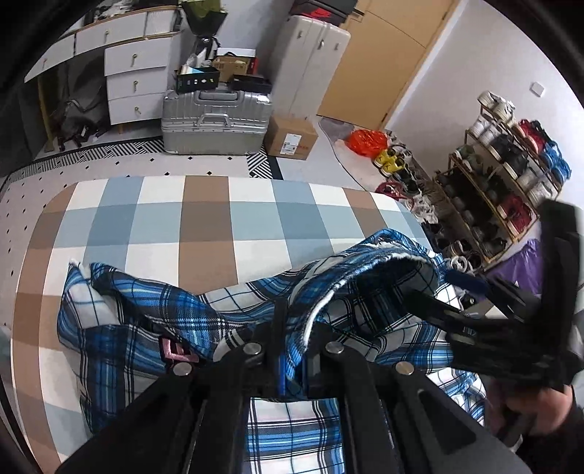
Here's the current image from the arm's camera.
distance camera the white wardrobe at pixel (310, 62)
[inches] 32.6
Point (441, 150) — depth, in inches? 50.4
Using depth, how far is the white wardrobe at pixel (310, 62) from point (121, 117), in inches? 40.7
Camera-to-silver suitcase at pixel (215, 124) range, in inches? 32.6
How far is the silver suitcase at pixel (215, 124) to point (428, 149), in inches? 59.5
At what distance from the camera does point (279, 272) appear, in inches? 8.7
